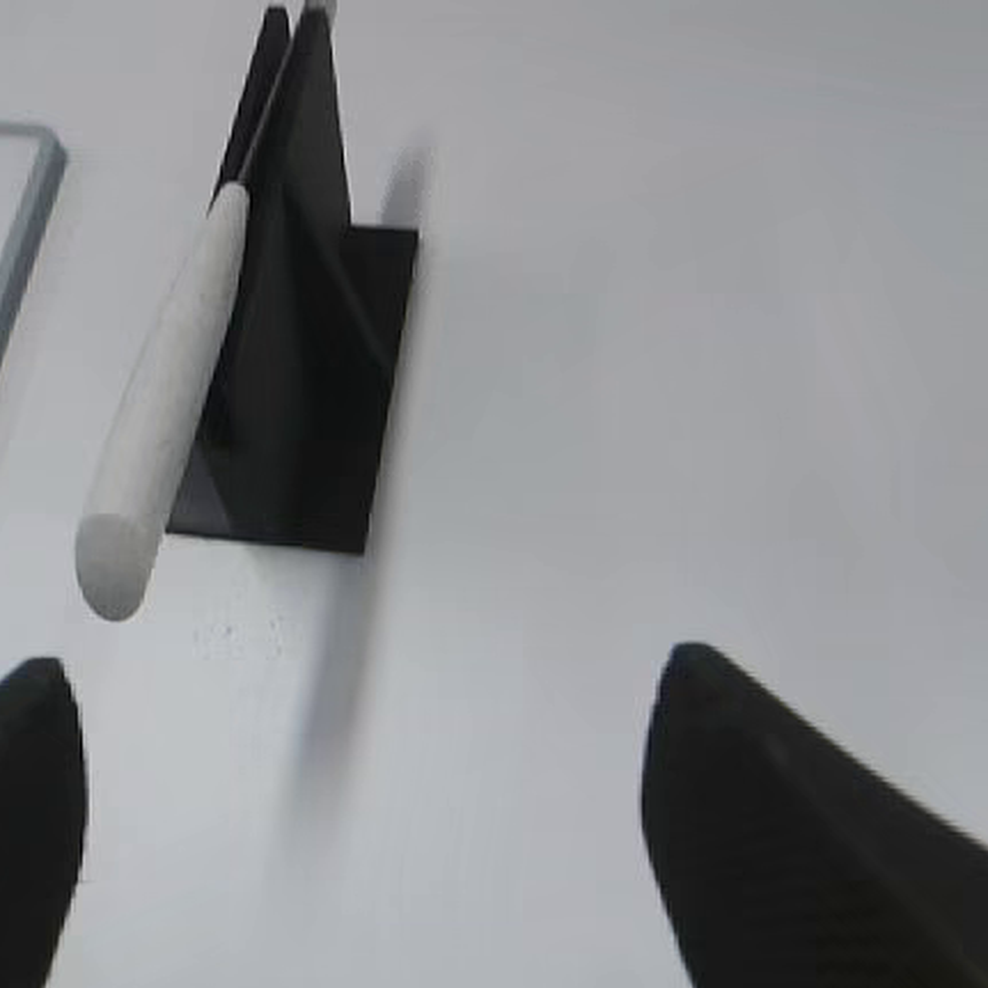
Taking the handle as the fixed target, in which direction, right or left, must the black stand near column 287, row 457 travel within the frame? left
Against the handle, is the black stand near column 287, row 457 nearer to or farther from the camera? Reply closer or farther. farther
